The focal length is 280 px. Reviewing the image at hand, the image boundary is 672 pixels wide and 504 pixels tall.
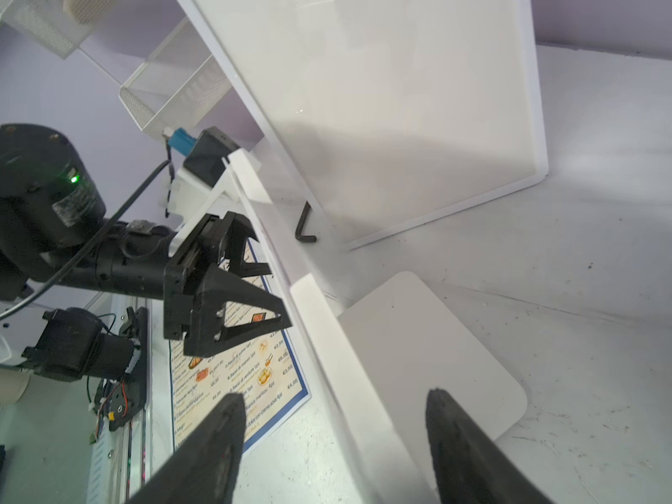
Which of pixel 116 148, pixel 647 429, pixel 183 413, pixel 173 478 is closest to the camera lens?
pixel 173 478

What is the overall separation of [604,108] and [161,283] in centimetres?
43.4

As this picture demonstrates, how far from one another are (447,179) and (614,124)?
6.16 inches

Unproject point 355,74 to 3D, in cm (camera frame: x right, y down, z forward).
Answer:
(1.6, -14.1, 23.9)

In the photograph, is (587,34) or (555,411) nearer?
(555,411)

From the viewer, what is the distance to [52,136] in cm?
16.9

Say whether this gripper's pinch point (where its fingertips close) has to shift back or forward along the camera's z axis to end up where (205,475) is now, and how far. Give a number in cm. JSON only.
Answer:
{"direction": "back", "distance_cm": 2.5}

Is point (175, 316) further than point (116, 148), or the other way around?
point (116, 148)

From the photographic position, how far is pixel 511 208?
283 millimetres

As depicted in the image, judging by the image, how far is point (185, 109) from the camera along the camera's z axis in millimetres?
465

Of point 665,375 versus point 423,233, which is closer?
point 665,375

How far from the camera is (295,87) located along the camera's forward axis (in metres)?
0.249

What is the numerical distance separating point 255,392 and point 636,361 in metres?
0.343

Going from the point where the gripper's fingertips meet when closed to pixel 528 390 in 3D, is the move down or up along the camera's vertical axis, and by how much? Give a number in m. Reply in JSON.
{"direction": "down", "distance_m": 0.048}

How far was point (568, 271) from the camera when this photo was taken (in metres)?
0.236

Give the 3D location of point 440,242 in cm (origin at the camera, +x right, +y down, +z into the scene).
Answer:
(11.2, -0.9, 30.5)

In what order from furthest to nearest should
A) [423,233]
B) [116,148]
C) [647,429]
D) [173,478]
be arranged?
1. [116,148]
2. [423,233]
3. [647,429]
4. [173,478]

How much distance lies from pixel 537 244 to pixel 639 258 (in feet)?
0.208

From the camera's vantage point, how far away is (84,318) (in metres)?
0.425

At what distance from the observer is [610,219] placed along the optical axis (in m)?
0.237

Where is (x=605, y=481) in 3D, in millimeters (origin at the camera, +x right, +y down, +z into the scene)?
(166, 132, 180)

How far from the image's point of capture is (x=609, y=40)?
31.7 cm

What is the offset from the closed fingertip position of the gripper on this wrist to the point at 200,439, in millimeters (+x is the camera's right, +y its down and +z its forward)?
(-34, -4, -23)

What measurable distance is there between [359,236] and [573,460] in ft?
0.820

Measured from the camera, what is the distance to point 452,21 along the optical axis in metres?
0.208

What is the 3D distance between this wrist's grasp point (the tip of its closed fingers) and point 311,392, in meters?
0.229

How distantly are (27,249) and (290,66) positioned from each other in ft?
0.746
